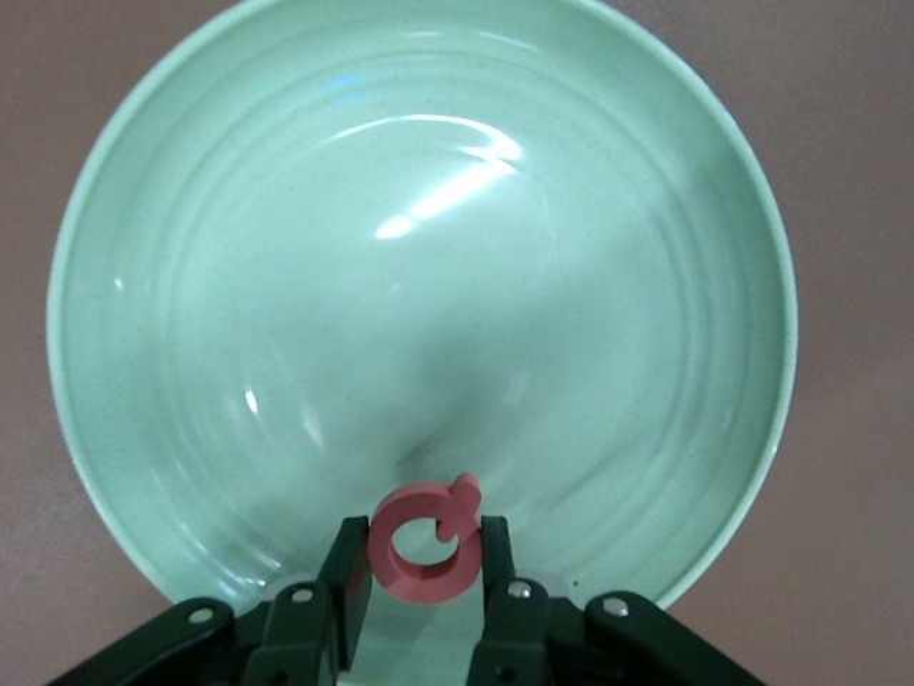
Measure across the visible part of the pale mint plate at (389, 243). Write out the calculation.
True span ≈ 19.5 cm
Opposite edges: (49, 305), (794, 305)
Span in pixels = 794 - 49 = 745 px
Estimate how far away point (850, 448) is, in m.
0.183
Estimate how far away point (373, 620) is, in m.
0.172
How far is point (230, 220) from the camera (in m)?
0.158
